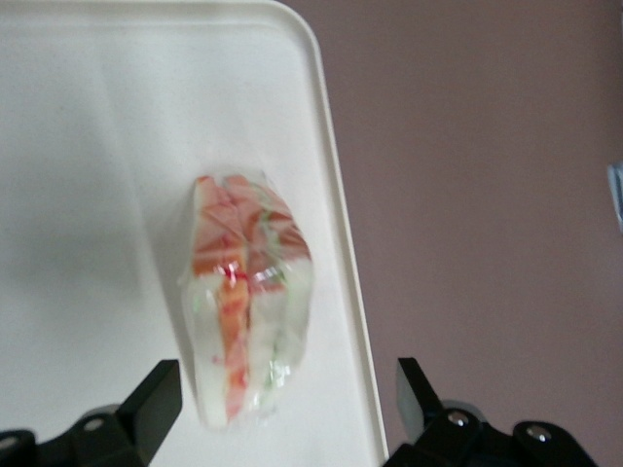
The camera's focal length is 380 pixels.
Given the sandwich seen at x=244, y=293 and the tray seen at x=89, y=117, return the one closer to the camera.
sandwich
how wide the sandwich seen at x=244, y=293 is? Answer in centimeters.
6.4
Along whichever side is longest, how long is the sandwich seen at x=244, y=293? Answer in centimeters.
14.5
